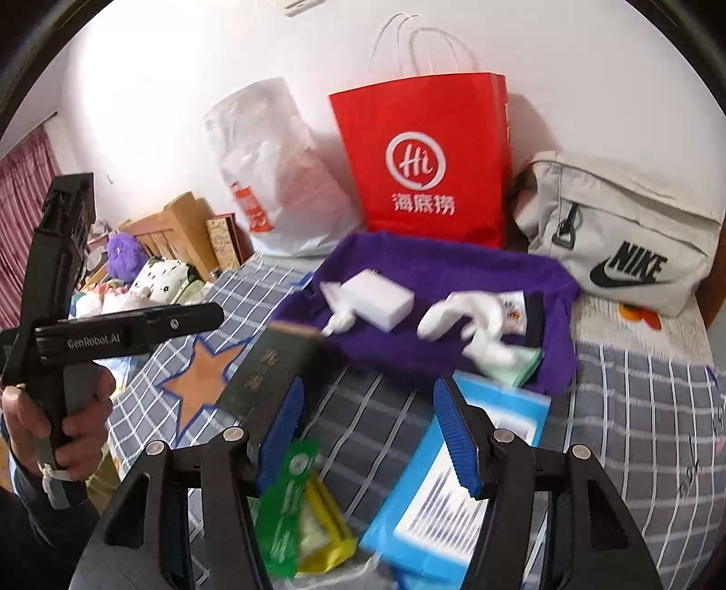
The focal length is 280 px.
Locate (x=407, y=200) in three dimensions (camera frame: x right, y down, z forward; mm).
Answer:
(57, -159, 388)

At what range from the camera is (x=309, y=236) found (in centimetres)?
45.8

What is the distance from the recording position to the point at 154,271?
119.0 cm

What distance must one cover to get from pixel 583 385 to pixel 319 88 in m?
0.620

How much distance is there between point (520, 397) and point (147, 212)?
1.699 metres

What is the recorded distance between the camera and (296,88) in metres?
0.415

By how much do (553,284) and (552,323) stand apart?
0.061m

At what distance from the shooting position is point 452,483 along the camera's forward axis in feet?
0.523

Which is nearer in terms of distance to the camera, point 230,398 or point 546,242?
point 230,398

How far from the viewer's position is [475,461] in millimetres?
68

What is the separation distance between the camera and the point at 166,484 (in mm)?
49

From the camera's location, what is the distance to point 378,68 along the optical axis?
33.9 centimetres

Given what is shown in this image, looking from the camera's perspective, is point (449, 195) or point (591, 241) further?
point (449, 195)

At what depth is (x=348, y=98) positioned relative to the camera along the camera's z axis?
0.306 m

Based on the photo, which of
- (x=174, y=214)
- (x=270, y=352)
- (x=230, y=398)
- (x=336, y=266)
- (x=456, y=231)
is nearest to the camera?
(x=230, y=398)

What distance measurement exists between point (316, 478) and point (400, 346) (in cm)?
17.4

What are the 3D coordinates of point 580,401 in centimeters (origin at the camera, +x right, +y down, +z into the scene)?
(21.5, 9.5, 21.4)

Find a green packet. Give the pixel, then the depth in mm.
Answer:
(291, 503), 176 mm
